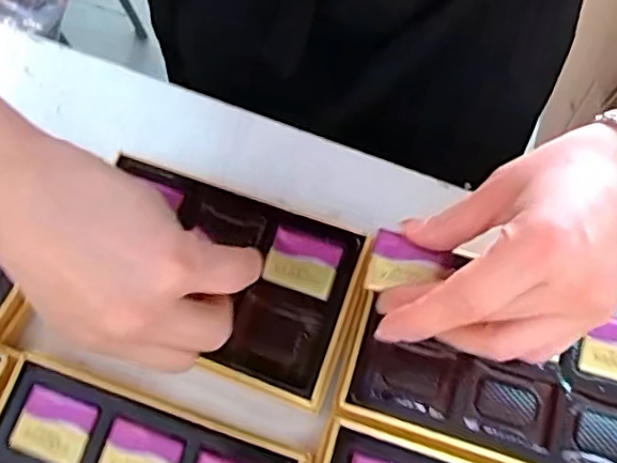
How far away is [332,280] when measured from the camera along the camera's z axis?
0.34m

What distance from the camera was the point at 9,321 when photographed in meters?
0.34

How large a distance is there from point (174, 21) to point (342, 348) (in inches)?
12.45

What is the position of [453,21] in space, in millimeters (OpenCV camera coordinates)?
(100, -144, 416)

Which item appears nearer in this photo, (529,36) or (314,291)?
(314,291)

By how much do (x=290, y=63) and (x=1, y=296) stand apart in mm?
255

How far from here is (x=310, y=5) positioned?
1.329ft

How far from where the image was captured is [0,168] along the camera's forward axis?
0.22 metres

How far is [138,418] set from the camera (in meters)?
0.32

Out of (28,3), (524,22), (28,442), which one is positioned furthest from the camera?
(28,3)

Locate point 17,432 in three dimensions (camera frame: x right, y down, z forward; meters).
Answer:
(-0.152, 0.105, 0.313)

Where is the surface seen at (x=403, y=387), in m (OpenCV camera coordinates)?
(0.050, 0.082, 0.326)

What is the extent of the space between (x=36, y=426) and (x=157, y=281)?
0.15m

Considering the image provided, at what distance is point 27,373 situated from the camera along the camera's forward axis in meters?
0.33

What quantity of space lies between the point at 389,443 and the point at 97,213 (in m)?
0.19

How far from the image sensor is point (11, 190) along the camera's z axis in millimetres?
217

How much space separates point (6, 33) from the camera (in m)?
0.41

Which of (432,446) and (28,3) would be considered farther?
(28,3)

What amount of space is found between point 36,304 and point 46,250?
0.107ft

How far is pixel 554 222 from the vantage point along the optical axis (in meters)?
0.23

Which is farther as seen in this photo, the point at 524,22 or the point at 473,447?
the point at 524,22

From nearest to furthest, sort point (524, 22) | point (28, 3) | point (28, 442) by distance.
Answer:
1. point (28, 442)
2. point (524, 22)
3. point (28, 3)

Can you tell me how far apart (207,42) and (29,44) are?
0.446 feet
